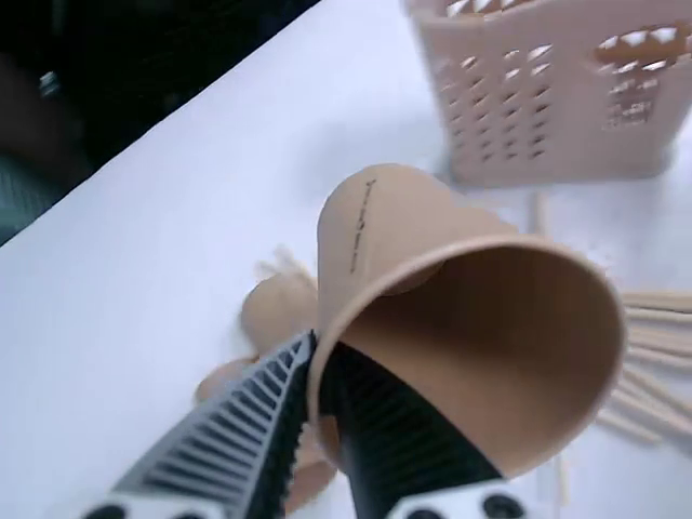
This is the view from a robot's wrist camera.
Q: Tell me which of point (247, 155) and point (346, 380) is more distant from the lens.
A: point (247, 155)
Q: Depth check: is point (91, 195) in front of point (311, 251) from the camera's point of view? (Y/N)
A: N.
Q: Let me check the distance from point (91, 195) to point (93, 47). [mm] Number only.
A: 345
